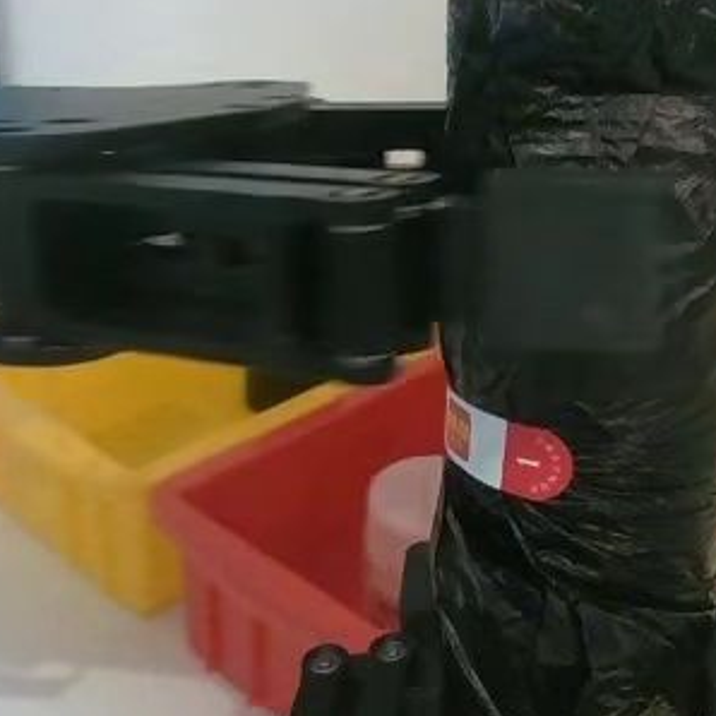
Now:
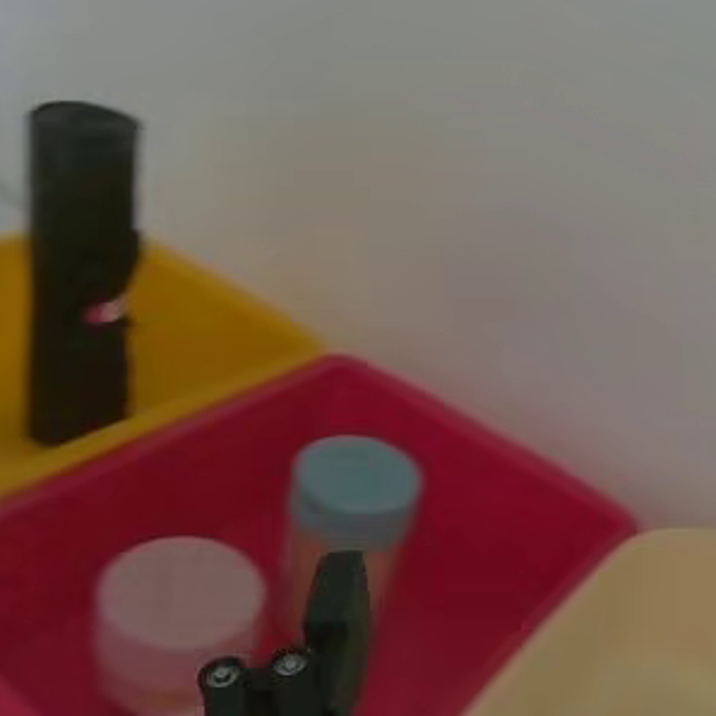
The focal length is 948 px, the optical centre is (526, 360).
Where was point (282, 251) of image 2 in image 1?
hidden
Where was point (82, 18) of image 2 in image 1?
[344, 27]
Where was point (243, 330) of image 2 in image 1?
hidden
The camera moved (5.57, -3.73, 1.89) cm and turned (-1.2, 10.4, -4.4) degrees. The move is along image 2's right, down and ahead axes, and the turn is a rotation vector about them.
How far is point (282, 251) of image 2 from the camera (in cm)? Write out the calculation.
In image 1: hidden, so can't triangulate
Depth by eye ≈ 54.6 cm
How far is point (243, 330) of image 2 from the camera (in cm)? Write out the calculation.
In image 1: hidden, so can't triangulate
Depth by eye ≈ 51.0 cm
